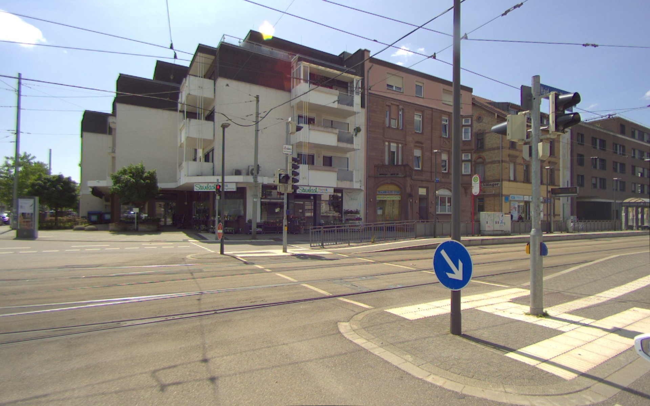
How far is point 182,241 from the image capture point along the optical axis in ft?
54.9

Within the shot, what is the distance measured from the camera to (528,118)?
4989 millimetres

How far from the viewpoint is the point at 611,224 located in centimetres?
3089

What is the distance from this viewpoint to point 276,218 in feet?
78.8

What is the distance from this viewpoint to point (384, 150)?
29910mm

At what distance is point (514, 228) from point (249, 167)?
1869cm

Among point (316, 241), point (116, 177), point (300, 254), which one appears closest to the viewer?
point (300, 254)

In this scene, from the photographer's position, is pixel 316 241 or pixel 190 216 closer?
pixel 316 241

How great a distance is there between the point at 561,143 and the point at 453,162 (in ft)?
77.1

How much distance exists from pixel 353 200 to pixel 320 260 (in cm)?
1782

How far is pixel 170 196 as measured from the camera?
2979 centimetres

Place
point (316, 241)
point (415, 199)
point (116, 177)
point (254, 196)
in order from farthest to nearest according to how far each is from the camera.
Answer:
point (415, 199) → point (116, 177) → point (254, 196) → point (316, 241)

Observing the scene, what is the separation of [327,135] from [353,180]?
3.88m

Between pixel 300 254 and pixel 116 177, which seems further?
pixel 116 177

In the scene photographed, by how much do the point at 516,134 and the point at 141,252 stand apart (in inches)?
461

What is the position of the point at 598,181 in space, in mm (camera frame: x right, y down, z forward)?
(43081, -3679, 53041)

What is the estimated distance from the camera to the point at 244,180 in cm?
2301

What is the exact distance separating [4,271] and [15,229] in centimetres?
1866

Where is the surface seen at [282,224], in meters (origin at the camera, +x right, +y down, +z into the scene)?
(-3.28, 1.37, 24.52)

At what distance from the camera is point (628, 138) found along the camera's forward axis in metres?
58.4

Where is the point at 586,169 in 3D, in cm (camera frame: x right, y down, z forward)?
(3862, -520, 4979)

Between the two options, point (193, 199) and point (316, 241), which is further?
point (193, 199)

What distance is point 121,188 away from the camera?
2313cm
